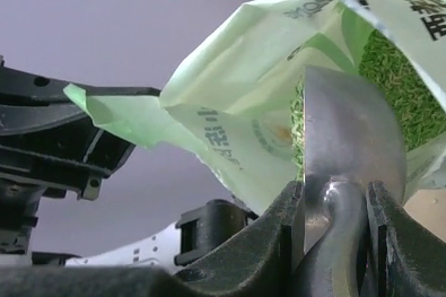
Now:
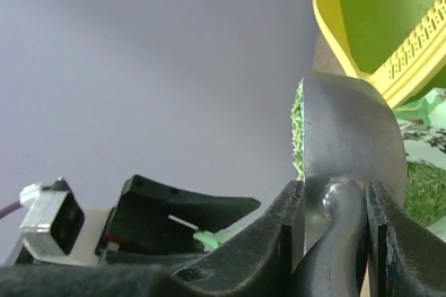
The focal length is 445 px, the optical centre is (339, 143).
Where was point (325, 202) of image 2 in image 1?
moved
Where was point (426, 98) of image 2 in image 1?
out of view
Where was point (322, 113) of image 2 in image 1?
moved
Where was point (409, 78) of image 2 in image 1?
out of view
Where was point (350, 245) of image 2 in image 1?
on the gripper
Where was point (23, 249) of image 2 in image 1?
out of view
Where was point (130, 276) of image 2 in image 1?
on the gripper
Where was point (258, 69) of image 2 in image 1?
out of view
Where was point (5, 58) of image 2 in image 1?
out of view
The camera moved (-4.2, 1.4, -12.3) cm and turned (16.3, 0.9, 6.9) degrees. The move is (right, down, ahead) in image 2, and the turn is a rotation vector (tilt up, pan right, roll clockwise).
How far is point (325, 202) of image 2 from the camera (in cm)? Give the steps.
Match in image 1: it moved, so can't triangulate
Depth by eye ≈ 14.0 cm
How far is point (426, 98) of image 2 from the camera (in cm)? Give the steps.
Match in image 1: out of view, so can't triangulate
Depth by eye ≈ 47.1 cm
